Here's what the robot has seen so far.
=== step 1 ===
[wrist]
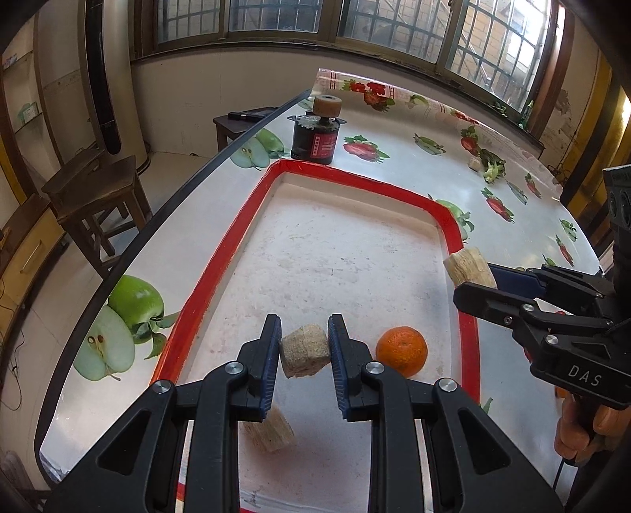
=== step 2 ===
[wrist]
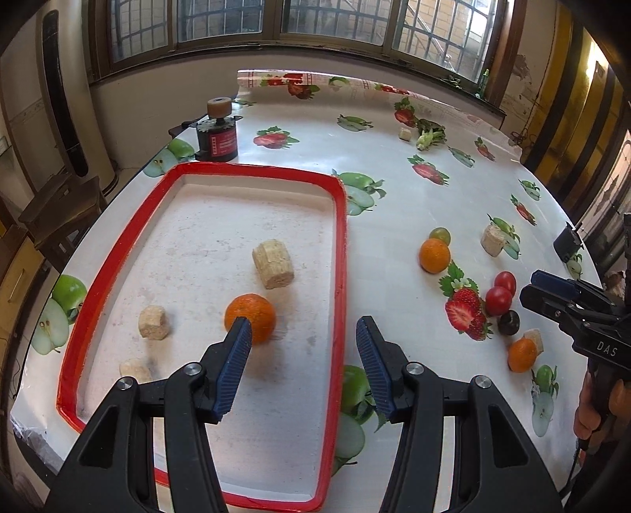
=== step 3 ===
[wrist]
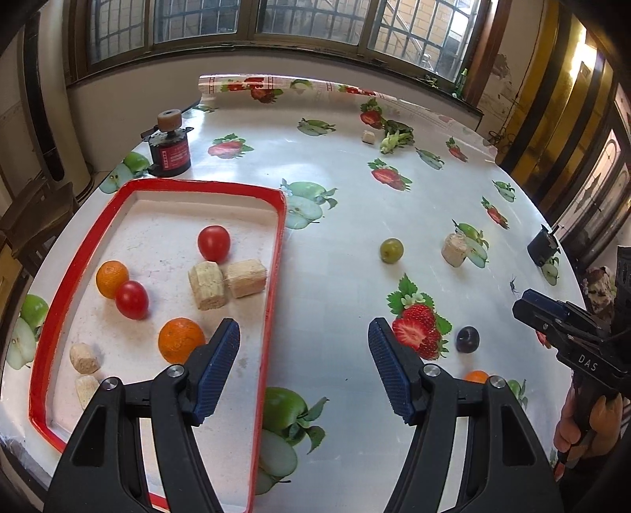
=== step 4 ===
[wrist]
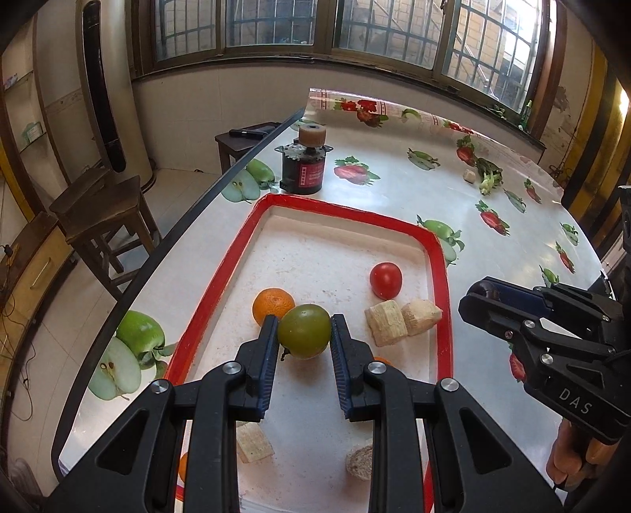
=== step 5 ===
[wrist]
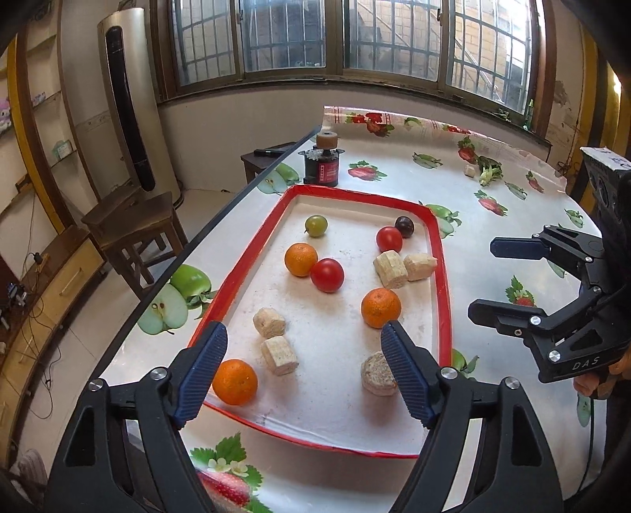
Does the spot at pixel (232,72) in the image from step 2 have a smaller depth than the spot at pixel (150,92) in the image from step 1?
Yes.
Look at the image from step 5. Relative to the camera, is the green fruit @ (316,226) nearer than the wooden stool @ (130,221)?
Yes.
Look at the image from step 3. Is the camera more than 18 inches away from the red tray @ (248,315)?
No.
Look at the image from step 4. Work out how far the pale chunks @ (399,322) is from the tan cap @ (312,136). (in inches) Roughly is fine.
9 inches.
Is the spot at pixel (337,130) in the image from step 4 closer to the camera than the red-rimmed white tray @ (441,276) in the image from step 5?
No.
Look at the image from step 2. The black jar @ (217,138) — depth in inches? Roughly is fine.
11 inches.
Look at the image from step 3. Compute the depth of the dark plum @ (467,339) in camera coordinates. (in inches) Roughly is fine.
7 inches.
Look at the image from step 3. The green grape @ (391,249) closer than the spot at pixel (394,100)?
Yes.
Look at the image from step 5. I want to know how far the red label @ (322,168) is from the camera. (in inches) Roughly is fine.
14 inches.
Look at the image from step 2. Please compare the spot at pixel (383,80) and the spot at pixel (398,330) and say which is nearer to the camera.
The spot at pixel (398,330).
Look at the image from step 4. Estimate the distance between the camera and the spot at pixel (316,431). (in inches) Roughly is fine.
6 inches.
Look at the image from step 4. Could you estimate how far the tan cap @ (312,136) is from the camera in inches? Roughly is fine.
10 inches.
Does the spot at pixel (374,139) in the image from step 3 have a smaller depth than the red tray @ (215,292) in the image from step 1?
No.
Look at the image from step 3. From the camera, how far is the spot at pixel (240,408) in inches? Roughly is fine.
6 inches.
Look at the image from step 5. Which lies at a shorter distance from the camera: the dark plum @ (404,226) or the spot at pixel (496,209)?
The dark plum @ (404,226).
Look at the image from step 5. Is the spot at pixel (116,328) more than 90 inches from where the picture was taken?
No.
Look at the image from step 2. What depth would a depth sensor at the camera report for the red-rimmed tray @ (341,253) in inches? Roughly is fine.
8 inches.
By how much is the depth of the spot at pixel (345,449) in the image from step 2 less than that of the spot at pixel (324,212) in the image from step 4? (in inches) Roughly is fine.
6 inches.
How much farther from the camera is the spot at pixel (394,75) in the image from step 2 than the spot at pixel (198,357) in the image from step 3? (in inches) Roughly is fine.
33 inches.
